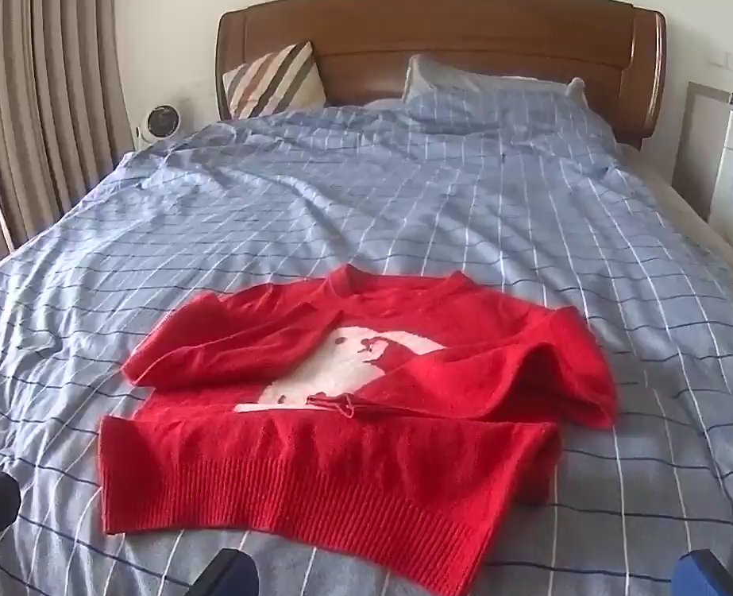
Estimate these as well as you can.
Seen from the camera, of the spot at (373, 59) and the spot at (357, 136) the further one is the spot at (373, 59).
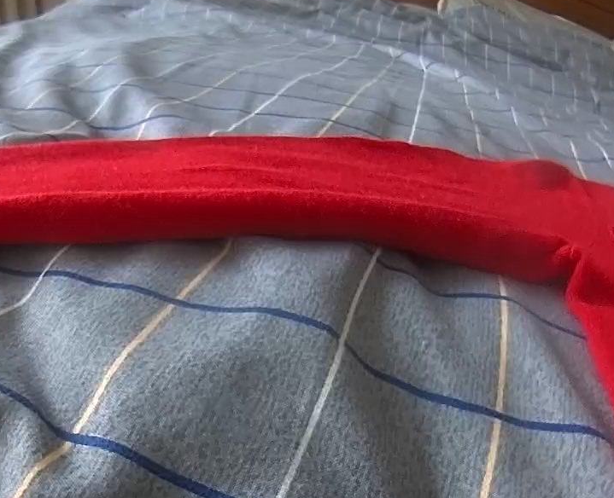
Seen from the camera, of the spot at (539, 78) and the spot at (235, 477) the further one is the spot at (539, 78).
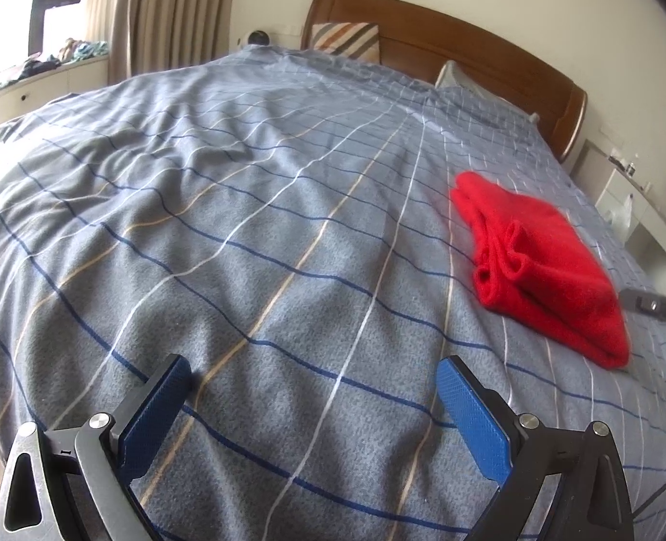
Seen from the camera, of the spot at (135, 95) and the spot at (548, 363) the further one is the spot at (135, 95).
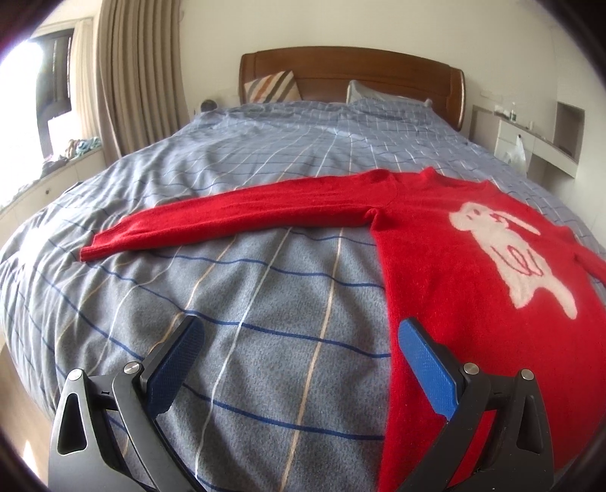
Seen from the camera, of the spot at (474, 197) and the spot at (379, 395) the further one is the spot at (474, 197).
